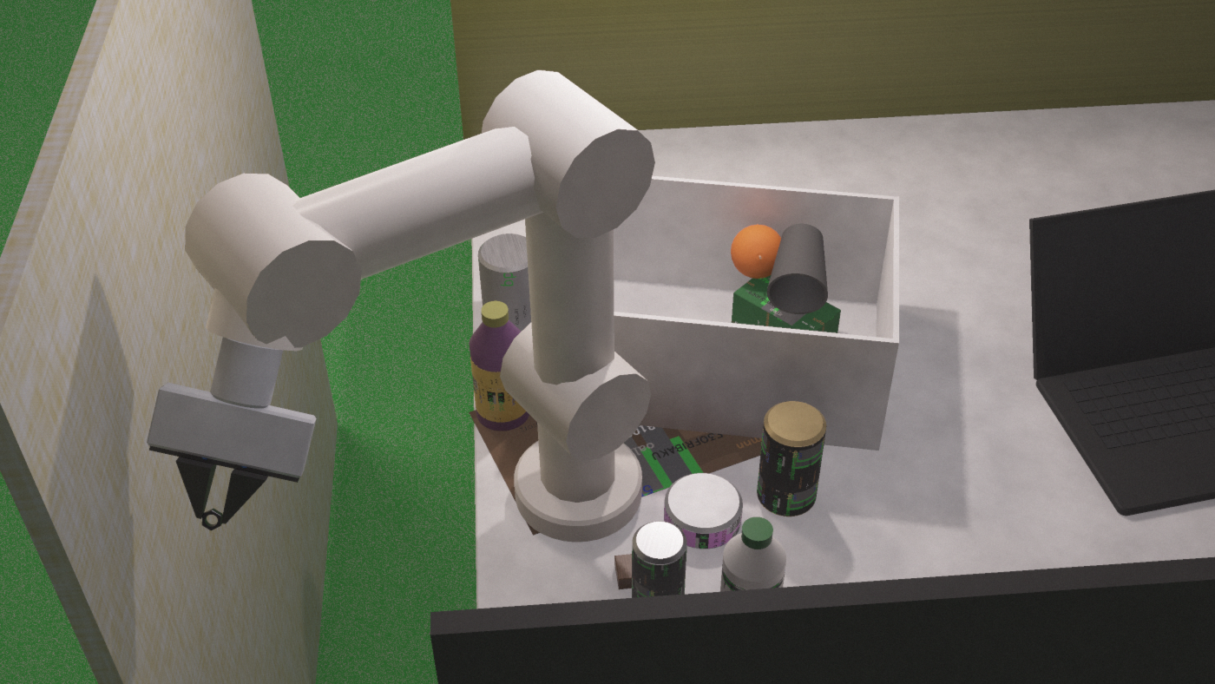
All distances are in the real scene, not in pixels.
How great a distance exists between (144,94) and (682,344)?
2.012ft

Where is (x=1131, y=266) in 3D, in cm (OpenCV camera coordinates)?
(62.4, -9.0, 165.4)

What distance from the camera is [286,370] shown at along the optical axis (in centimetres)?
200.3

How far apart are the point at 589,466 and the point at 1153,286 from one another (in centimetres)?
73.1

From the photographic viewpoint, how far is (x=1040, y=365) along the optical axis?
5.460 ft

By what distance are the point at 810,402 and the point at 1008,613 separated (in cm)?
55.8

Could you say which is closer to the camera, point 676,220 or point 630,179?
point 630,179

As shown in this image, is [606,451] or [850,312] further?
[850,312]

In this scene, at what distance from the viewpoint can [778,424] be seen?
4.807 ft

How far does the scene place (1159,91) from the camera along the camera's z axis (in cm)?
210.3

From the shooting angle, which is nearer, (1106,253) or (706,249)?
(1106,253)

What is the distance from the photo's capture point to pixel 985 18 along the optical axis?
78.43 inches

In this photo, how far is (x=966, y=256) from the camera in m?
1.855

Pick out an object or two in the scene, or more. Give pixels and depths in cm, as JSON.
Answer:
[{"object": "bottle", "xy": [488, 370], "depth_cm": 156.2}]

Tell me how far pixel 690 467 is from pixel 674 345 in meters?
0.148

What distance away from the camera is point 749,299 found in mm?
1676

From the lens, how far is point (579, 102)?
120.3 cm

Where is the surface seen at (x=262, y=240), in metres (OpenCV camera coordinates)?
(-0.282, -0.083, 1.136)
